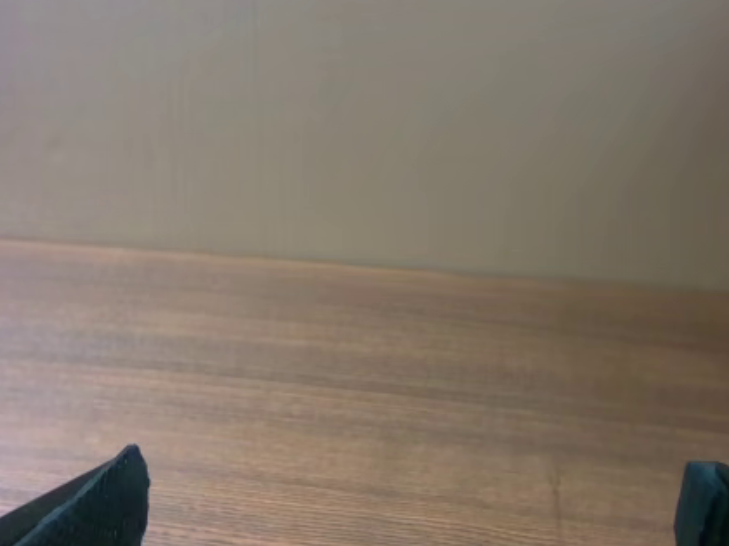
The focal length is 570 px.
How far does the spot at column 365, row 300 lie from the point of view of this shot? A rough figure will do. Write numbers in words.
Answer:
Fifty-six centimetres.
Please tell me the depth of the spot at column 632, row 110 as seen from the camera. A rough figure will do. Write numbers in words.
Answer:
Fifty-three centimetres.
Which is nearest the camera out of the spot at column 25, row 399 and the spot at column 23, row 92?
Answer:
The spot at column 25, row 399.
